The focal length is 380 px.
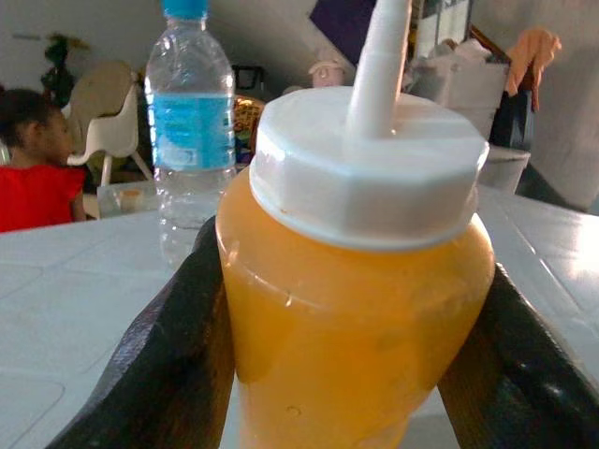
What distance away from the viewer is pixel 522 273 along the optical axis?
36.9 centimetres

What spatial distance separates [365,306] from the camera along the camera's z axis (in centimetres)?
5.4

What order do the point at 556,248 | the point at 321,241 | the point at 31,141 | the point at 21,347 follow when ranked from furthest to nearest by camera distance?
the point at 31,141
the point at 556,248
the point at 21,347
the point at 321,241

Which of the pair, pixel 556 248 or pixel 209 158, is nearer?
pixel 209 158

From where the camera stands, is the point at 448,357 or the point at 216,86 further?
the point at 216,86

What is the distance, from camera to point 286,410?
0.072 meters

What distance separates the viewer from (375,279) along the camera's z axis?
0.055 m

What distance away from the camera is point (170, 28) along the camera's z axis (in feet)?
0.889

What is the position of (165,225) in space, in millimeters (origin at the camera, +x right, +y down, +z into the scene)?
(-107, 5, 303)

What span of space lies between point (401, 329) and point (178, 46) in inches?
10.64

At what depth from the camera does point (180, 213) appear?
0.296 metres

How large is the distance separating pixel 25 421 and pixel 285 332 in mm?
205

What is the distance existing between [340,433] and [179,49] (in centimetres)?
26.7

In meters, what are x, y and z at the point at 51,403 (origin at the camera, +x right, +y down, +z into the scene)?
(-0.130, 0.097, 0.199)

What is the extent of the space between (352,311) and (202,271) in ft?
0.088

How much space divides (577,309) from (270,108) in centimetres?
35.9

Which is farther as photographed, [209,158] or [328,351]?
[209,158]

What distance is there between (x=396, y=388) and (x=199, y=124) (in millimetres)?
248

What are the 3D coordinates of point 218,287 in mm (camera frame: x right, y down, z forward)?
(-13, 11, 63)

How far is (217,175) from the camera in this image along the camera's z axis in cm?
29.5

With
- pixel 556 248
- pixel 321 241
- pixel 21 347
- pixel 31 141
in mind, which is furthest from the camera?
pixel 31 141

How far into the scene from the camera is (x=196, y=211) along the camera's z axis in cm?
29.6

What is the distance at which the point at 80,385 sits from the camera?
0.209 m
